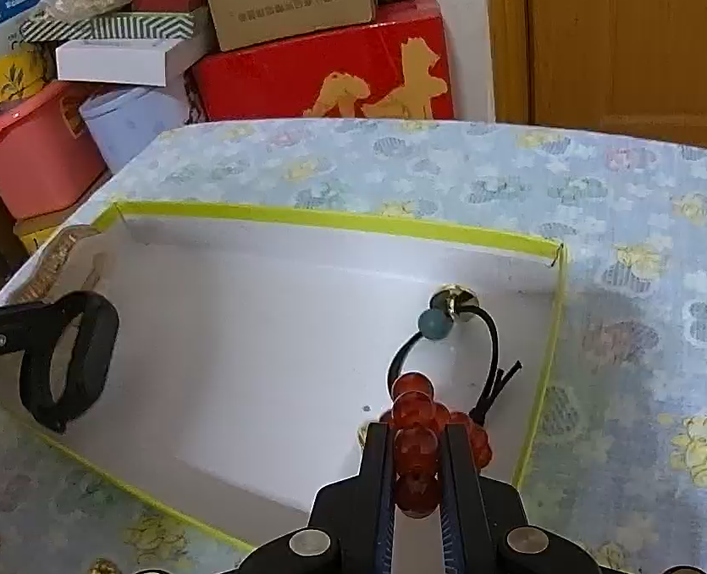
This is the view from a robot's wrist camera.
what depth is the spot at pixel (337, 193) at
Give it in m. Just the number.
0.321
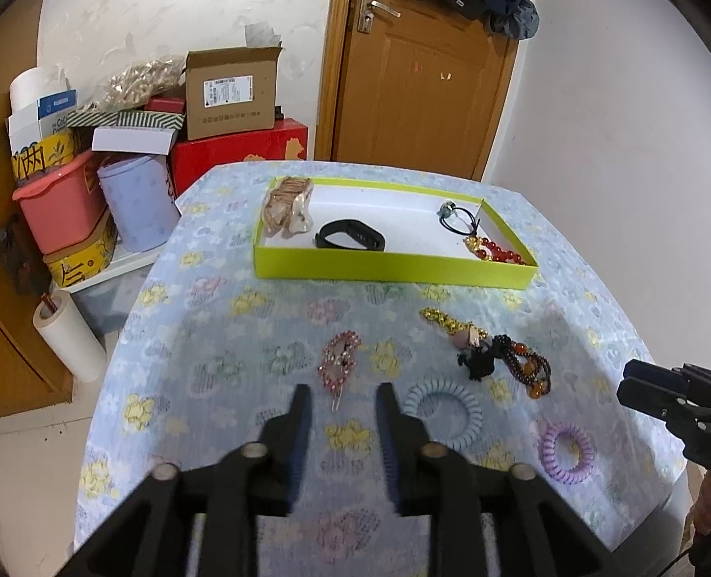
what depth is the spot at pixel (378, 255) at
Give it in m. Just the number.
0.244
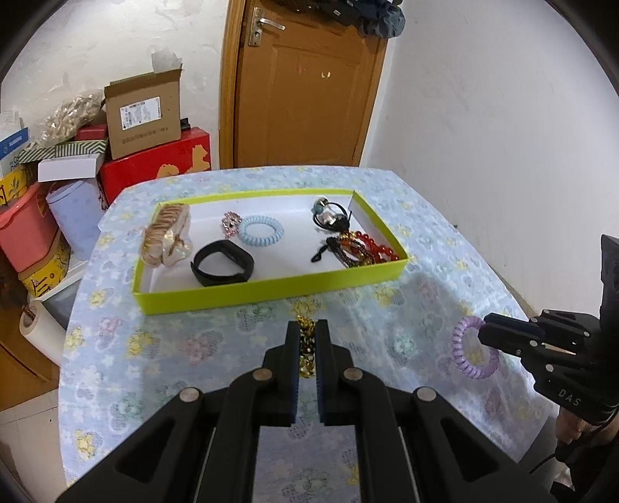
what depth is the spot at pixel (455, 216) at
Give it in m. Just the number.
1.093
